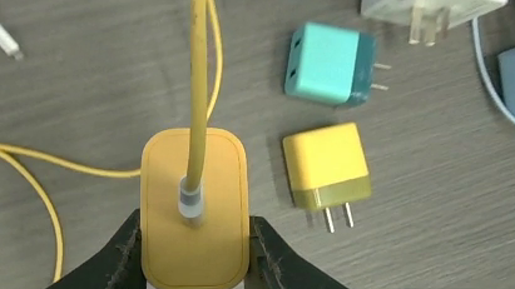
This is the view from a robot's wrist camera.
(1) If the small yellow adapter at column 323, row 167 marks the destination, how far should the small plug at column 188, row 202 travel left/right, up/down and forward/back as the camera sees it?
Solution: right by 0.068 metres, up by 0.008 metres, forward by 0.155 metres
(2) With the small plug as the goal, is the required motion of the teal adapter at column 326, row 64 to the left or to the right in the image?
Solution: left
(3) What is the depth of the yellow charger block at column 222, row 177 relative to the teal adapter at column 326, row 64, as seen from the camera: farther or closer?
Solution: closer
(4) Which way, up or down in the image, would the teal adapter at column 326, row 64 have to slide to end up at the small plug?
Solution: down
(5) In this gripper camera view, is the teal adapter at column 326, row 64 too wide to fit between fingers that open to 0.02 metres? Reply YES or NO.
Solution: YES
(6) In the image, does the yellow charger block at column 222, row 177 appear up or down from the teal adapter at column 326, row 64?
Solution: down
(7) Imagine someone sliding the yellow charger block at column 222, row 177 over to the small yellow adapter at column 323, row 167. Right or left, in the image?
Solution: right
